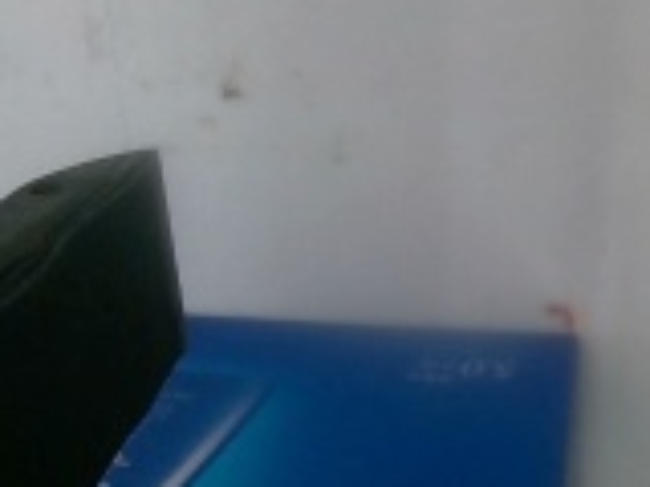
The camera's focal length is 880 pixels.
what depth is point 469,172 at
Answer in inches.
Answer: 11.6 in, roughly.
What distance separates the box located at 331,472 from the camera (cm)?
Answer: The box located at 331,472 sits about 24.2 cm away.
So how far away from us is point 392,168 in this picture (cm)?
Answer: 30.1 cm or so.
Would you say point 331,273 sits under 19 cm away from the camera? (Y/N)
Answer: N
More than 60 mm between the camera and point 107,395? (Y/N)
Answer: Y
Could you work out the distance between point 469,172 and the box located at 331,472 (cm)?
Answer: Looks like 10.8 cm.
